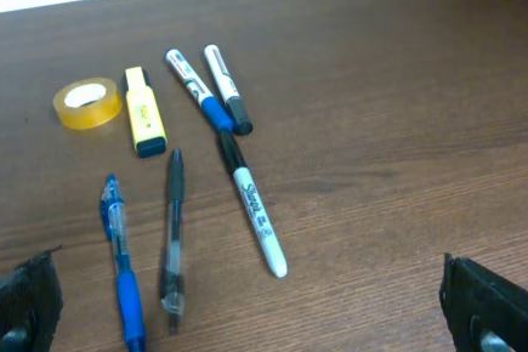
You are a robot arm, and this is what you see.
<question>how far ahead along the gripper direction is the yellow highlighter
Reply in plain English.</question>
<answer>Projected onto the approach axis, the distance from the fingertips to the yellow highlighter comes to 268 millimetres.</answer>
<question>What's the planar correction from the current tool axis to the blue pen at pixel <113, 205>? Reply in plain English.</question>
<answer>The alignment correction needed for the blue pen at pixel <113, 205> in gripper coordinates is 100 millimetres left and 91 millimetres down.</answer>
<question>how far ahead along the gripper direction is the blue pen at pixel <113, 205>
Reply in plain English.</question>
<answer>In the gripper's forward direction, the gap from the tips to the blue pen at pixel <113, 205> measures 158 millimetres.</answer>
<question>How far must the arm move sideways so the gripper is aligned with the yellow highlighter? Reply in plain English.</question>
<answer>Compared with the fingertips, the yellow highlighter sits off to the side by 105 millimetres left.</answer>
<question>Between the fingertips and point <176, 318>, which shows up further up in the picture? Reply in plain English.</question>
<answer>The fingertips are further up in the picture.</answer>
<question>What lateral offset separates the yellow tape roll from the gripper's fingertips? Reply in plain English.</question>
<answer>The side-to-side move that centers the gripper on the yellow tape roll is 154 millimetres left.</answer>
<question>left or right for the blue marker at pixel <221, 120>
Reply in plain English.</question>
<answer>The blue marker at pixel <221, 120> is positioned to the gripper's left.</answer>
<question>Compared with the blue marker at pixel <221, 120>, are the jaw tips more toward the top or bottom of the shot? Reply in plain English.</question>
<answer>The jaw tips are nearer the bottom of the shot than the blue marker at pixel <221, 120>.</answer>
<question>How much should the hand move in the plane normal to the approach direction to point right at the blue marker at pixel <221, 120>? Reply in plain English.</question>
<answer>To line the gripper up with the blue marker at pixel <221, 120> in its own frame, it should move 29 millimetres left and 59 millimetres down.</answer>
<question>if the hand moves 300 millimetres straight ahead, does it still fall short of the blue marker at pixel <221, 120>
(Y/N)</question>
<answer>N</answer>
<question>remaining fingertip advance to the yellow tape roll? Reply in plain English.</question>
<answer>To be level with the yellow tape roll, the gripper must still advance 267 millimetres.</answer>
